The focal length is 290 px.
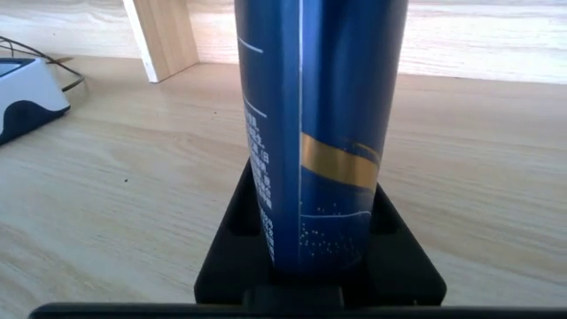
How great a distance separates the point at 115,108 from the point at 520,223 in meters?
0.420

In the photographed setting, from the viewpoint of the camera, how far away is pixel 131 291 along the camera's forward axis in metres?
0.161

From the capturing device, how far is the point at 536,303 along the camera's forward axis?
5.34 inches

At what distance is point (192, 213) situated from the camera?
206 mm

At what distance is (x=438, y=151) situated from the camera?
232 millimetres

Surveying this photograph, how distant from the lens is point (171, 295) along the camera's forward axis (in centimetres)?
15.7

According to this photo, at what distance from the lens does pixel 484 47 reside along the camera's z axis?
295 mm

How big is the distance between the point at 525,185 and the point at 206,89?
1.156ft

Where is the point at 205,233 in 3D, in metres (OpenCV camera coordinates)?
(-0.049, 0.048, 0.189)

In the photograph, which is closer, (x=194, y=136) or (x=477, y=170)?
(x=477, y=170)

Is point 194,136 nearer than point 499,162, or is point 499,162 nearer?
point 499,162

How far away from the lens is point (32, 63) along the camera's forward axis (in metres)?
0.324

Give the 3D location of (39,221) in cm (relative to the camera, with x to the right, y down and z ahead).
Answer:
(-18.0, 4.5, 21.4)

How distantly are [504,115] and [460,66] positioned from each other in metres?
0.083

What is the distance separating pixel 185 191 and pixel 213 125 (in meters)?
0.102

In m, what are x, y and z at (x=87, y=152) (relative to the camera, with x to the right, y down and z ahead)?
(-0.193, -0.007, 0.287)

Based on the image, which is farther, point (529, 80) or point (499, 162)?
point (529, 80)

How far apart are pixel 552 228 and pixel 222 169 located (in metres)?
0.223

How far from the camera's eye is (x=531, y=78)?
296mm

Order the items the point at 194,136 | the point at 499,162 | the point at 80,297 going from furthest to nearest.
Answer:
the point at 194,136
the point at 499,162
the point at 80,297

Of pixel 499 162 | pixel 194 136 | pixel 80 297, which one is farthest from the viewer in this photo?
pixel 194 136

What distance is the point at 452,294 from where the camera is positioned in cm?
14.2

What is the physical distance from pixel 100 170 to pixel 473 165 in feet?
1.015
